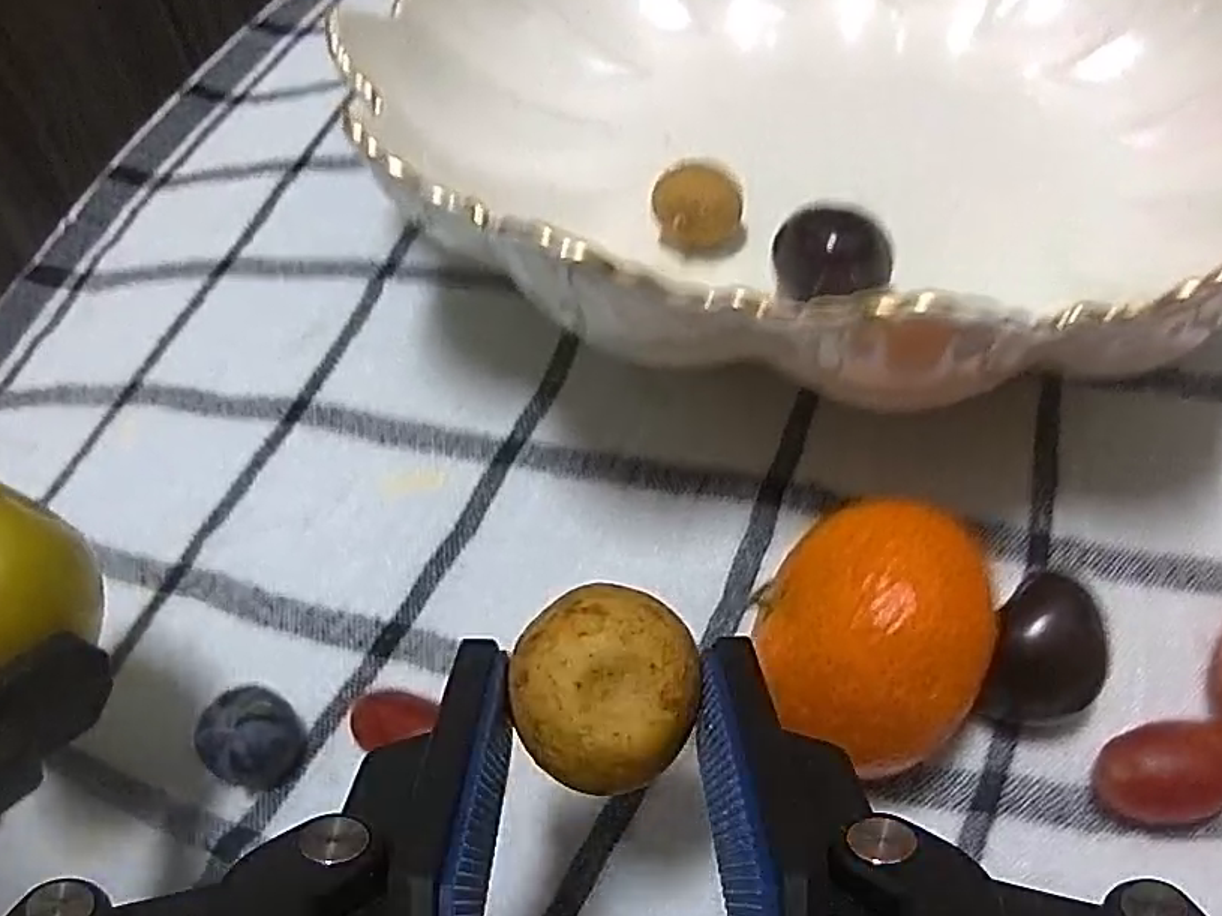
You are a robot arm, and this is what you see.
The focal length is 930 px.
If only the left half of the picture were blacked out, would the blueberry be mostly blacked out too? Yes.
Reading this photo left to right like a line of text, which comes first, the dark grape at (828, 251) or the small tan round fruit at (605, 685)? The small tan round fruit.
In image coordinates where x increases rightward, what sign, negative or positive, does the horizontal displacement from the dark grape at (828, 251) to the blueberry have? Negative.
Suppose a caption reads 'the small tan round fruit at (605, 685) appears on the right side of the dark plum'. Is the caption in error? Yes.
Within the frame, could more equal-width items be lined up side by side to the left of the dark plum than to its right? Yes.
